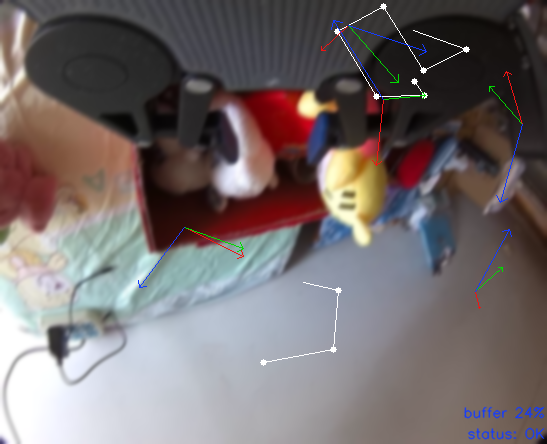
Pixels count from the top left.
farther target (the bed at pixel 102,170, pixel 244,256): pixel 244,256
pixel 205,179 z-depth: 27.7 cm
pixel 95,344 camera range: 46.9 cm
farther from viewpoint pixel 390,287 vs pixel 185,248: pixel 390,287
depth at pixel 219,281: 59.0 cm
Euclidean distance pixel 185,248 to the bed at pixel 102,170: 22.7 cm
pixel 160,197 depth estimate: 28.4 cm
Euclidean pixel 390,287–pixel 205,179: 72.4 cm
